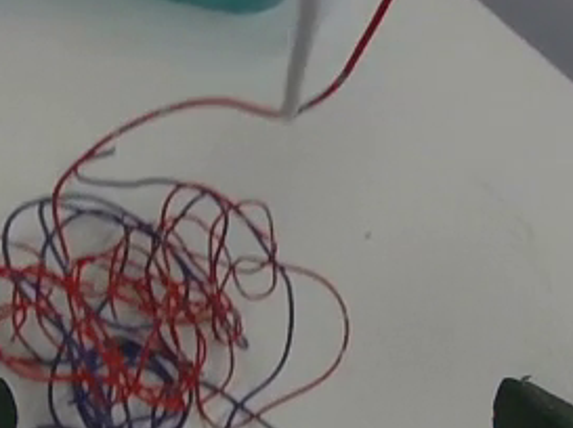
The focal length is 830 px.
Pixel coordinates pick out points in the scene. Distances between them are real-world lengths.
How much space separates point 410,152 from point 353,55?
0.214ft

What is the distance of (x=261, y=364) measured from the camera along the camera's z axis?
346 mm

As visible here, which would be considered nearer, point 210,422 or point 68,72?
point 210,422

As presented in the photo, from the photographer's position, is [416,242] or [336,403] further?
[416,242]

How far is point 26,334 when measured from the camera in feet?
1.01

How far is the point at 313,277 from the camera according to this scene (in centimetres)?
38.1

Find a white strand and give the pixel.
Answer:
(309, 1)

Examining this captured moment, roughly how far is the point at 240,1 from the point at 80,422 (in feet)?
0.76

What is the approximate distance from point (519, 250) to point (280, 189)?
0.466 ft

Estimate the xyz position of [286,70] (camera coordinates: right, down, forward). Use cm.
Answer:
(0.0, -7.5, 44.5)

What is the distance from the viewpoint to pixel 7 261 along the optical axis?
32.1 cm

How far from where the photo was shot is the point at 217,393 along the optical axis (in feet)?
1.08

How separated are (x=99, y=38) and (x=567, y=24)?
351mm

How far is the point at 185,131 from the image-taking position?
1.296ft

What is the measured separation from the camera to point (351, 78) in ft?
1.52

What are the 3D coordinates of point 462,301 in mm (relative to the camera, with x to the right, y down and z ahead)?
(88, 44, 414)

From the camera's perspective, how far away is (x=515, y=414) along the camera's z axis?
13.9 centimetres
